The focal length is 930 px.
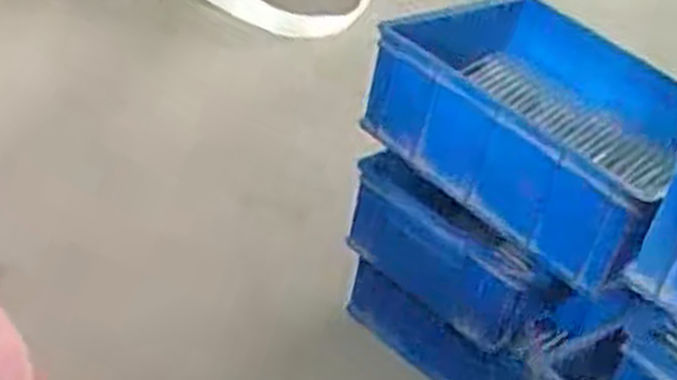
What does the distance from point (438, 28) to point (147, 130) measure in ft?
1.882

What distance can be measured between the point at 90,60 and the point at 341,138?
0.492 metres

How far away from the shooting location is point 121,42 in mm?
1627

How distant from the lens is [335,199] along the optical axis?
1.385 metres

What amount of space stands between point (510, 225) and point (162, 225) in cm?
63.0

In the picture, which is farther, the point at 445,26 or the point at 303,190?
the point at 303,190

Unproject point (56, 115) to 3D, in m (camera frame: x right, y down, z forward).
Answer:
(-0.474, -0.125, 1.567)

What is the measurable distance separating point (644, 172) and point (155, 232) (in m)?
0.743

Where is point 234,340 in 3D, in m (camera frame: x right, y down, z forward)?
(-0.163, 0.237, 1.460)

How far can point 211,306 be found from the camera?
4.788 ft

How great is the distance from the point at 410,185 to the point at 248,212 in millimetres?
392

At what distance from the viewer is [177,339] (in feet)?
4.829

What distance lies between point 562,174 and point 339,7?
0.984 metres

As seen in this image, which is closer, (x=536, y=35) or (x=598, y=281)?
(x=598, y=281)

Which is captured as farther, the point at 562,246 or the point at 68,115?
the point at 68,115

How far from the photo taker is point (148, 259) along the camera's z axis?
147.0 cm

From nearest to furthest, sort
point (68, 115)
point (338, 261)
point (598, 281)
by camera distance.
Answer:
1. point (598, 281)
2. point (338, 261)
3. point (68, 115)

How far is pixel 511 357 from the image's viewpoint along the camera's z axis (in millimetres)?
1068

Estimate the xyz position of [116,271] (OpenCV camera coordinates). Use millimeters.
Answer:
(-351, 129, 1471)

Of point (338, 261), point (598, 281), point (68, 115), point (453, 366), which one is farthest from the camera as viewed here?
point (68, 115)

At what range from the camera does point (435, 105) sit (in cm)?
105.8

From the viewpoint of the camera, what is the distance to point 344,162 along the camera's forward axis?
1.395 meters

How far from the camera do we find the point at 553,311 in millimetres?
1030
